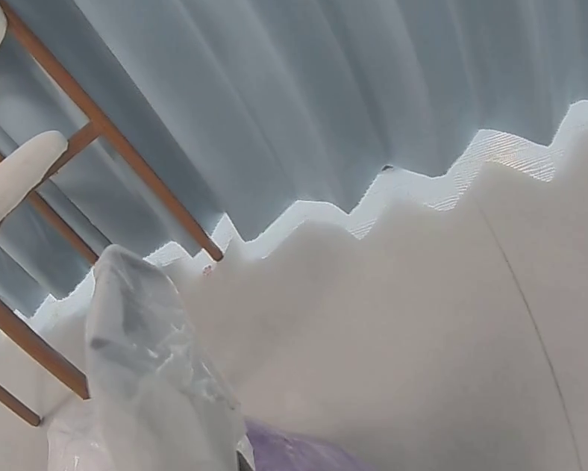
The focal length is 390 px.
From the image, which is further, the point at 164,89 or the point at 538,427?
the point at 164,89

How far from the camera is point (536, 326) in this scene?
1.506 feet

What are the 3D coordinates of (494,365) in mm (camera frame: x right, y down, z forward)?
(251, 152, 448)

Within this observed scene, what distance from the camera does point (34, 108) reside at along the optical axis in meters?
0.667

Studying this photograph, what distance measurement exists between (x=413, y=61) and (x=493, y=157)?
26.8 centimetres

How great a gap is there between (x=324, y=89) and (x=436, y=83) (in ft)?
0.571

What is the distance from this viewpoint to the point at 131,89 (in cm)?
64.4

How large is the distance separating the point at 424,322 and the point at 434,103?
12.94 inches

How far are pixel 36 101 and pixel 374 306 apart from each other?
2.486 feet

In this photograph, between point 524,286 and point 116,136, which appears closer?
point 524,286

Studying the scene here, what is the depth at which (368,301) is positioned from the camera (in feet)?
1.959

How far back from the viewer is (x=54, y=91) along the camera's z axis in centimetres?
67.9

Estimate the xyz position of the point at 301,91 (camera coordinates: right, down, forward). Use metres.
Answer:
(0.017, -0.216, 0.577)

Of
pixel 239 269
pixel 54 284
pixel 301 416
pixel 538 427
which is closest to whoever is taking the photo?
pixel 538 427

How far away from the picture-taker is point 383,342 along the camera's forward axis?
0.535 metres

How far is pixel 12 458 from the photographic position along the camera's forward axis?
61.4cm

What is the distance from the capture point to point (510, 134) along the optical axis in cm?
71.8

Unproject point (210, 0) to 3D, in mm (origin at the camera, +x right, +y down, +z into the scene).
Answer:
(-109, -350, 519)

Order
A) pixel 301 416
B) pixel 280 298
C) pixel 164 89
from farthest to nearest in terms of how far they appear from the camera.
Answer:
pixel 280 298, pixel 164 89, pixel 301 416

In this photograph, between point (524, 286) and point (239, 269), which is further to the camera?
point (239, 269)

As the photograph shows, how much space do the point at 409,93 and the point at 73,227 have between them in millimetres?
783

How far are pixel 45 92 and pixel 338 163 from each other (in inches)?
23.99

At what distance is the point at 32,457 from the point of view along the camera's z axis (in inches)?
23.57
